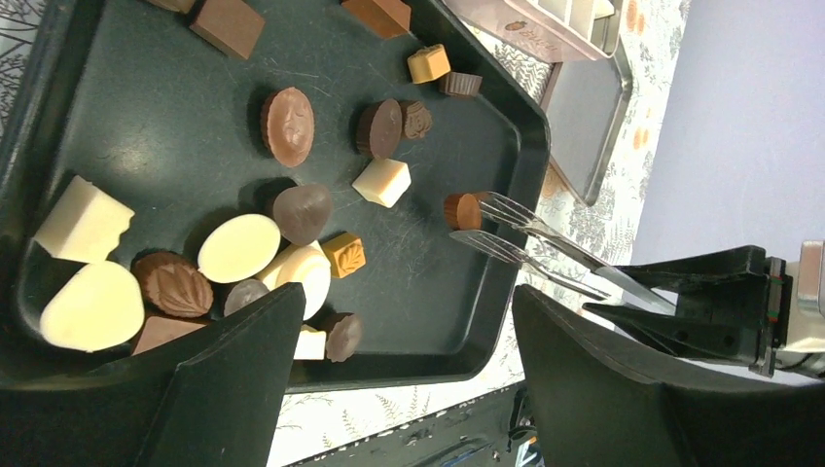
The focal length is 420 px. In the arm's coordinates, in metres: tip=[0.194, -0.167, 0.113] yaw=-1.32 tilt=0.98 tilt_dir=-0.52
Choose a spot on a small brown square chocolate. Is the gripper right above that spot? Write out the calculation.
Small brown square chocolate: at (228, 24)
Going straight down, the gripper lands at: (282, 246)
Gap right in the picture ≈ -0.019 m
Gap up in the picture ≈ 0.098 m
Picture right, in the arm's axes = (cos(yaw), sin(yaw)) = (cos(-1.32), sin(-1.32)) = (0.248, -0.969)
Picture up, in the arm's axes = (-sin(yaw), cos(yaw)) = (0.969, 0.248)
Move = gap right × picture right + gap up × picture up = -0.019 × (0.248, -0.969) + 0.098 × (0.969, 0.248) = (0.090, 0.043) m
Goal = tip + move = (0.194, -0.167) + (0.090, 0.043) = (0.284, -0.124) m
Distance to move = √(0.090² + 0.043²) = 0.100 m
Lined up (within 0.02 m)? 0.100 ≥ 0.02, so no
